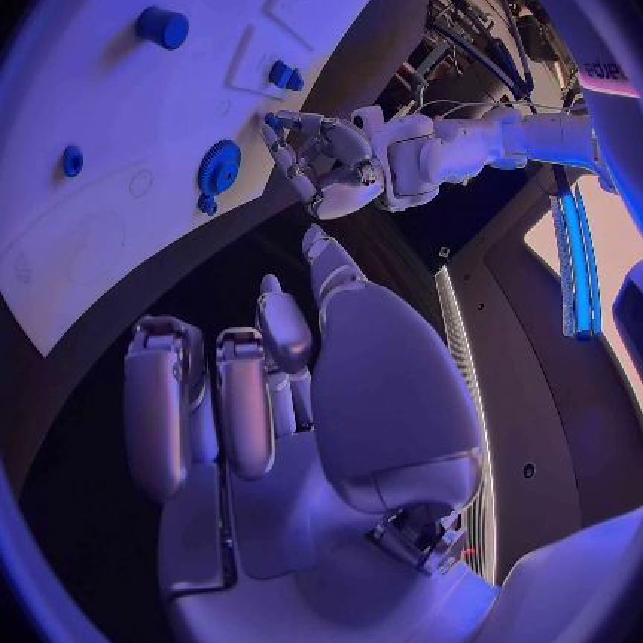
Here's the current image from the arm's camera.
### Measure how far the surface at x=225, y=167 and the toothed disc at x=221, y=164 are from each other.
6 mm

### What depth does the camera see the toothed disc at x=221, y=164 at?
190 mm

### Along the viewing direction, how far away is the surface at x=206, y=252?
322 mm

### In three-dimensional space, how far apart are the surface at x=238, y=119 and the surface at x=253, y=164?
96 mm

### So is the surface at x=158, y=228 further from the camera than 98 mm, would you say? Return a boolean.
true

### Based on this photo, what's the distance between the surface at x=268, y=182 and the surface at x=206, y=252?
171 mm

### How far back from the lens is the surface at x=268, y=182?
369 mm

